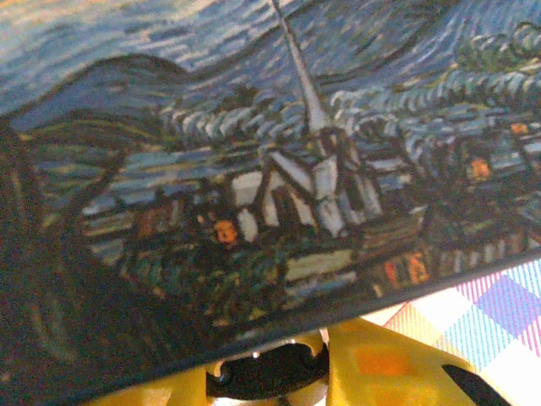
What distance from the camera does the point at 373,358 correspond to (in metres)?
0.07

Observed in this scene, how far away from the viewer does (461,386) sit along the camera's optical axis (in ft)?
0.18

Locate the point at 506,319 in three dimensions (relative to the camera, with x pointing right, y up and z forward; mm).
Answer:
(471, -225, 641)

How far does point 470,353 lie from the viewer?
2.130 ft

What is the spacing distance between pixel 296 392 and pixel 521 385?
2.500 feet

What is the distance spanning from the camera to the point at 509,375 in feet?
1.99

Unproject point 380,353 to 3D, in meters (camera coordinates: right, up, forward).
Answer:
(0.023, -0.030, 0.065)

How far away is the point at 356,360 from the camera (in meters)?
0.06

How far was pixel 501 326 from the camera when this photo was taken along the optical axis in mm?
641

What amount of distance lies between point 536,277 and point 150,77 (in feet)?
2.67

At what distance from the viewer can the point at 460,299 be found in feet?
2.28

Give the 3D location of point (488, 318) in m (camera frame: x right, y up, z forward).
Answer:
(0.445, -0.229, 0.657)

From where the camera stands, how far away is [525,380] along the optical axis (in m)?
0.59

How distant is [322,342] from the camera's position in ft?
0.24
